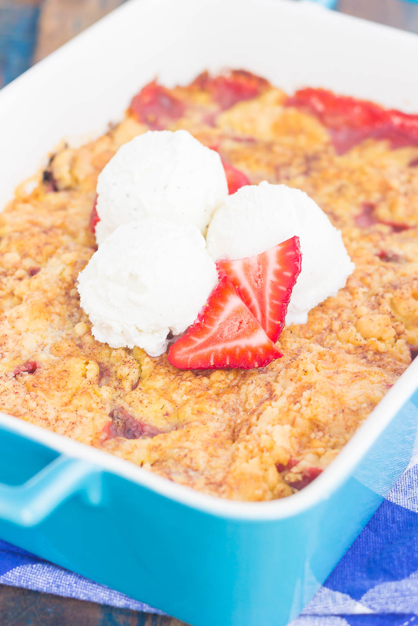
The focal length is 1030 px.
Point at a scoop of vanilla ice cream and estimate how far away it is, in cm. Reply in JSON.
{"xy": [276, 226], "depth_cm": 36.5}
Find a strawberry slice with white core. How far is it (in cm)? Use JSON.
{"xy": [223, 336], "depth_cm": 34.1}
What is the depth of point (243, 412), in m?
0.335
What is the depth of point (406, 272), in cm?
38.9
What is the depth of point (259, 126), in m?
0.480
